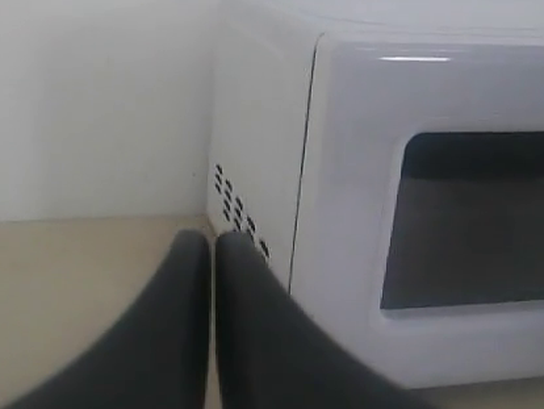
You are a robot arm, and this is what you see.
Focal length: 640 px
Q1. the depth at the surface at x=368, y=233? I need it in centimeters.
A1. roughly 41.0 centimeters

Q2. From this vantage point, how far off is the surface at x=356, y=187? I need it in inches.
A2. roughly 15.5 inches

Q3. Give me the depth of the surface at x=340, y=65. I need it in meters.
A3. roughly 0.365 meters

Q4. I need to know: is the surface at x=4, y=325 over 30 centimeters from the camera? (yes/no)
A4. yes

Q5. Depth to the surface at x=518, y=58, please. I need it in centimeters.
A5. roughly 38.5 centimeters

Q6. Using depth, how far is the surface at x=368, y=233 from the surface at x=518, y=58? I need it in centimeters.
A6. roughly 13.4 centimeters

